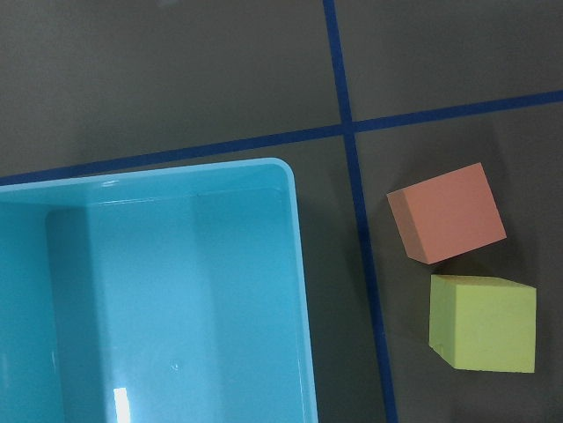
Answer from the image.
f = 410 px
Q: What's the orange cube seen at (446,212)'s width (inches)? Round it.
A: 3 inches
Q: How much distance separates the camera from the teal tray seen at (177,292) (inches)? Round it.
A: 15 inches
Q: what depth is the orange cube seen at (446,212) at
(Unit: inches) Round it.
A: 12 inches
Q: What distance is the yellow cube seen at (484,322) from the camera at (inches)? Round it.
A: 12 inches
